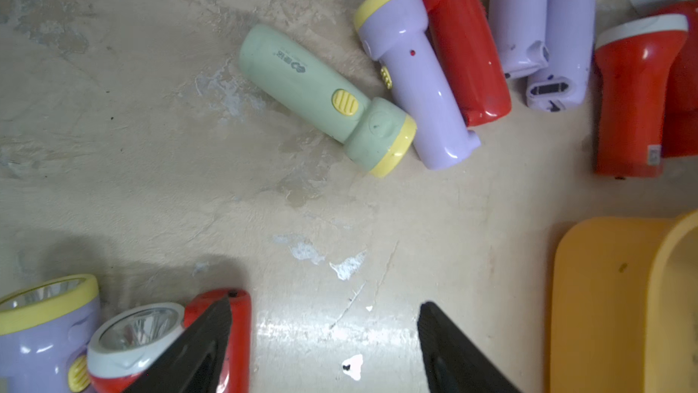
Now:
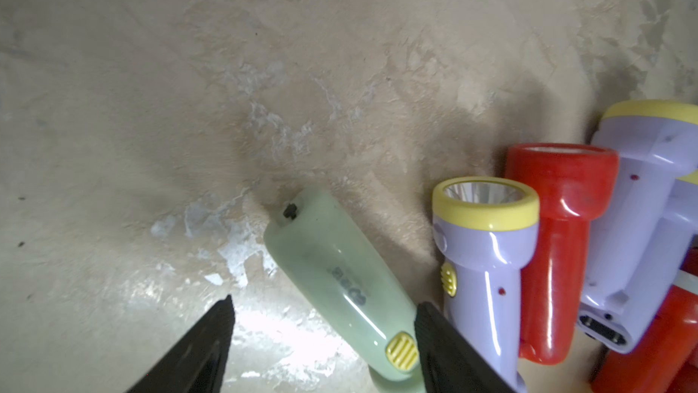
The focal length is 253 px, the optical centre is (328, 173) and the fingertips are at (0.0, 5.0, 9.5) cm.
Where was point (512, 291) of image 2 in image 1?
[424, 52]
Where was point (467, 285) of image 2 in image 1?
[393, 66]
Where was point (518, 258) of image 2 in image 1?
[415, 23]
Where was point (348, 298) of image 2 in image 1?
[292, 70]
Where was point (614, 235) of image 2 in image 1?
[515, 4]
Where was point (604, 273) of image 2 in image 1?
[519, 36]
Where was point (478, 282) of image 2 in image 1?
[395, 56]
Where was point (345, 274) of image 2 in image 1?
[285, 54]
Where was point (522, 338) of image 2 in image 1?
[463, 104]
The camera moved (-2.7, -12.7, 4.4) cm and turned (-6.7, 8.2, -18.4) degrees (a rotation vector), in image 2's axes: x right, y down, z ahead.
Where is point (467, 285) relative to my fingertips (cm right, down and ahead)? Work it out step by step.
Match in image 1: (393, 66)
Lens distortion: small
With the camera's turn undone = (393, 66) rotated by (6.7, -8.2, 18.4) degrees = (394, 56)
Shift in y = 56 - 285 = -229 px
Pixels from centre = 56 - 173 = -117 px
Depth = (focal length × move down - pixels from centre × move ahead) / shift = (253 × (-12.7) - (-117) × 4.4) / (-229) = (-3213.1 - (-514.8)) / (-229) = -2698.3 / (-229) = 11.8 cm
Right of the camera ≈ 6.5 cm
Down from the camera ≈ 4.9 cm
From the fingertips = (right, down, depth) - fingertips = (6.5, 4.9, 11.8) - (0.0, 5.0, 9.5) = (6.5, -0.1, 2.3) cm
Would the fingertips close on that exact spot? no
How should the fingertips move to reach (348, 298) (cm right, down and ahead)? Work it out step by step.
Match in image 1: (292, 70)
Lens distortion: small
With the camera's turn undone = (292, 70) rotated by (6.7, -8.2, 18.4) degrees = (294, 18)
Shift in y = 18 - 298 = -280 px
Pixels from centre = 18 - 173 = -155 px
Depth = (focal length × move down - pixels from centre × move ahead) / shift = (253 × (-12.7) - (-155) × 4.4) / (-280) = (-3213.1 - (-682)) / (-280) = -2531.1 / (-280) = 9.0 cm
Right of the camera ≈ 0.7 cm
Down from the camera ≈ 4.2 cm
From the fingertips = (right, down, depth) - fingertips = (0.7, 4.2, 9.0) - (0.0, 5.0, 9.5) = (0.7, -0.8, -0.5) cm
Would the fingertips close on that exact spot? yes
